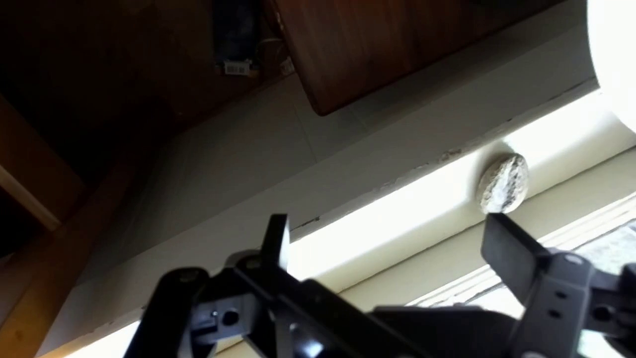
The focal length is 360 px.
range to the windowsill at <422, 205>:
332 mm
the point at <546, 216> camera range:
334 mm
the point at <474, 273> vs the point at <244, 140> farther:
The point at <244, 140>
distance from the windowsill at <422, 205> to the point at <152, 256>:
332 mm
depth reading for the point at <519, 179>:
304 mm
